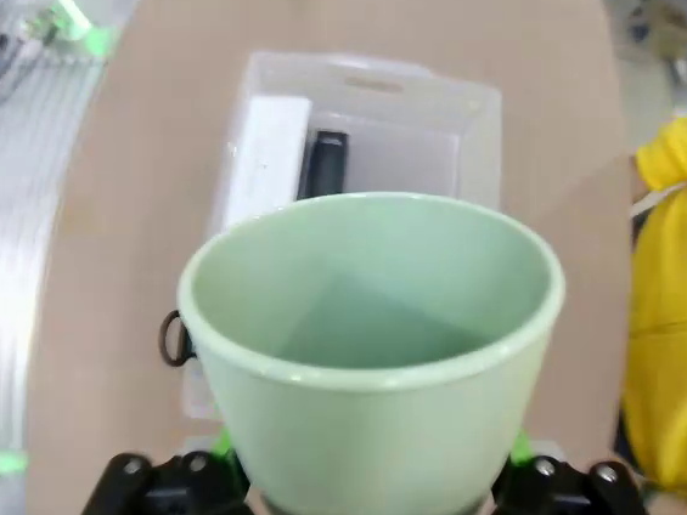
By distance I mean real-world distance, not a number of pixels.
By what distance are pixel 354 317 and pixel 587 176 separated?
1.149 ft

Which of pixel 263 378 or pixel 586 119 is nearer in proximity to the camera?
pixel 263 378

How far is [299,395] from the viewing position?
2.49 inches

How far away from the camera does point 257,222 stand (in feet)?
0.356

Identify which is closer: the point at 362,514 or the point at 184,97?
the point at 362,514

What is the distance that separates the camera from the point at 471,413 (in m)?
0.067

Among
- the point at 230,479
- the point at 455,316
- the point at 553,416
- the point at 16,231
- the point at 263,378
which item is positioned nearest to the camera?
the point at 263,378

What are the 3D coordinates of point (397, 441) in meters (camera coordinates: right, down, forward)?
(0.009, 0.029, 0.066)

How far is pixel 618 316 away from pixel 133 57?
57.3cm

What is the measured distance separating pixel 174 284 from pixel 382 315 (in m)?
0.299

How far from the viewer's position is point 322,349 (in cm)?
13.1

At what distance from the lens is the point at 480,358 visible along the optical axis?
62 millimetres

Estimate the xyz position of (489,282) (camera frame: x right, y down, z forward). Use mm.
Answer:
(37, 6, 107)

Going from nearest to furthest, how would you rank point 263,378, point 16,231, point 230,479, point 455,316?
1. point 263,378
2. point 230,479
3. point 455,316
4. point 16,231

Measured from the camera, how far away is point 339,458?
70 millimetres

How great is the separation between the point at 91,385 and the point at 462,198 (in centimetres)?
38.6

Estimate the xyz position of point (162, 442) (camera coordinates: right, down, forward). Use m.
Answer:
(-0.163, 0.166, 0.353)

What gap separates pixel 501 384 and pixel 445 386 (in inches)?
0.49

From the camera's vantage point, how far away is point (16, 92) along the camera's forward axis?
54.6cm

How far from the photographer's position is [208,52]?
0.427 metres

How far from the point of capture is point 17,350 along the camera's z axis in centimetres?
52.4

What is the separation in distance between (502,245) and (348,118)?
30.3cm

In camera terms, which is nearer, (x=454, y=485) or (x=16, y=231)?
(x=454, y=485)
